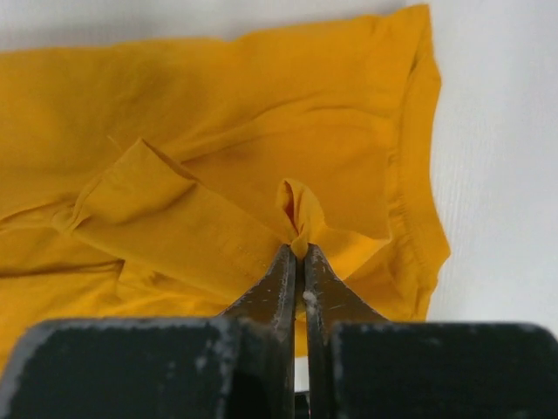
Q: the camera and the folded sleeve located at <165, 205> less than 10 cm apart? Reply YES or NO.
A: NO
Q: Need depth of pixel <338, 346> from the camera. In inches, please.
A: Estimated at 1.4 in.
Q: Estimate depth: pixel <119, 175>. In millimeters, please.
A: Estimated at 187 mm.
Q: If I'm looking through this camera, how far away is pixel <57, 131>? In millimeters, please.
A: Somewhere near 241 mm.
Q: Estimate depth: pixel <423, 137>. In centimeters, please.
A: I'd estimate 27.0 cm.
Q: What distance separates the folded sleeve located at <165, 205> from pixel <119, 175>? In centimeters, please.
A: roughly 2.6 cm
